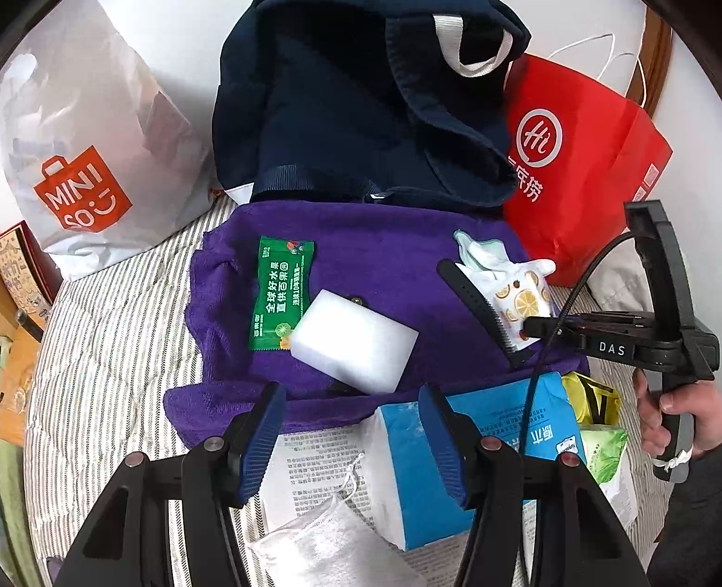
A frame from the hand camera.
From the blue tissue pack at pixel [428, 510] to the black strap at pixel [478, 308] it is 21 cm.
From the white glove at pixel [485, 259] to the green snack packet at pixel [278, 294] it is 22 cm.
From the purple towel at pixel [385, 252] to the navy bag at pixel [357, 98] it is 19 cm.
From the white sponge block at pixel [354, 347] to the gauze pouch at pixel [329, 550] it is 15 cm.
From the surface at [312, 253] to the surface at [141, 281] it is 19 cm.
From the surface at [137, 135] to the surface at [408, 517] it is 34 cm.
